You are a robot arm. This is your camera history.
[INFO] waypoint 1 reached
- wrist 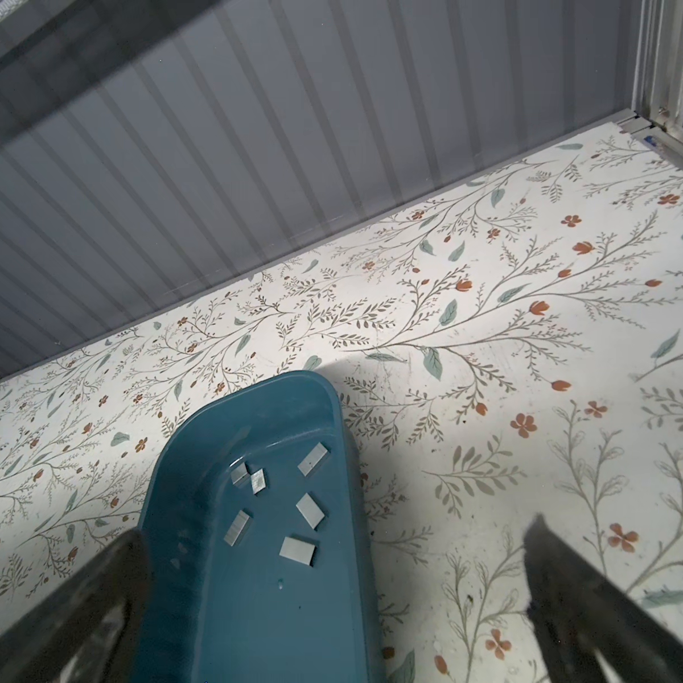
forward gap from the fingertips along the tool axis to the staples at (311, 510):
14.1 cm
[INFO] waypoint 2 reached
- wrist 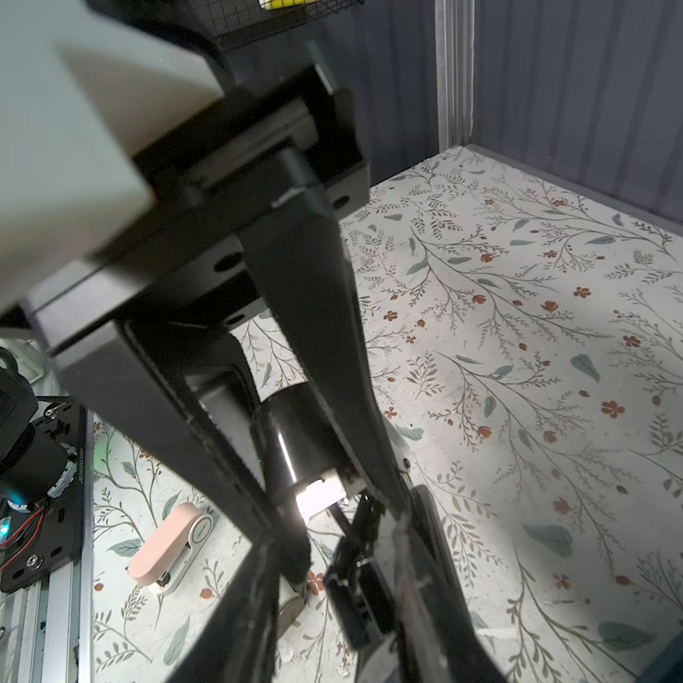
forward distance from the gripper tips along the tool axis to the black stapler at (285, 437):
1.6 cm
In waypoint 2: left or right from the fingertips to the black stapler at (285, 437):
Left
